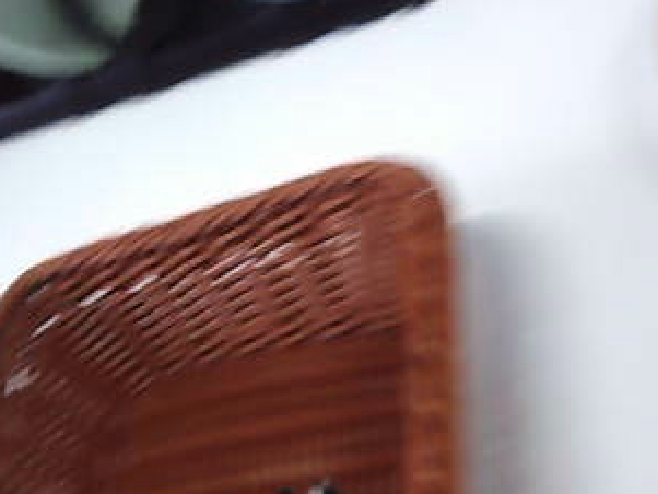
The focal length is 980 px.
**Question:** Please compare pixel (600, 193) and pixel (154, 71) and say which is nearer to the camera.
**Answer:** pixel (600, 193)

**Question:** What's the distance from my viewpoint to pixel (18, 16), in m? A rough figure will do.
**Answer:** roughly 0.58 meters

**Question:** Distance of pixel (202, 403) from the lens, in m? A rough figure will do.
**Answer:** roughly 0.39 meters

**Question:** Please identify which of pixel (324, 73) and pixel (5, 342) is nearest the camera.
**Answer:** pixel (5, 342)

